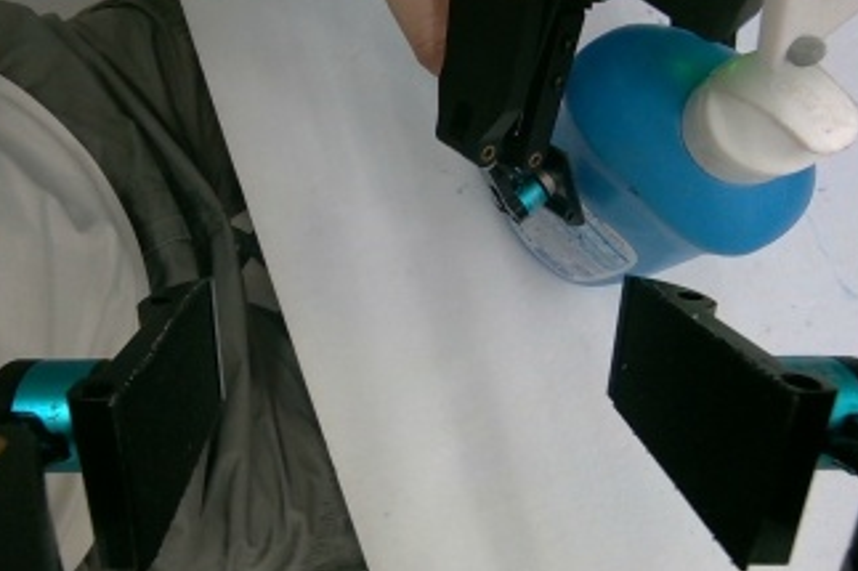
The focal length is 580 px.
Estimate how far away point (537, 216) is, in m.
0.27
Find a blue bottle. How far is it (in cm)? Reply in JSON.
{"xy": [668, 211], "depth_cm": 17.4}
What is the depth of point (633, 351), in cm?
10.1
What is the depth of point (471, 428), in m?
0.33
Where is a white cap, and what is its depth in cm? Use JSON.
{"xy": [771, 115], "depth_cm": 13.9}
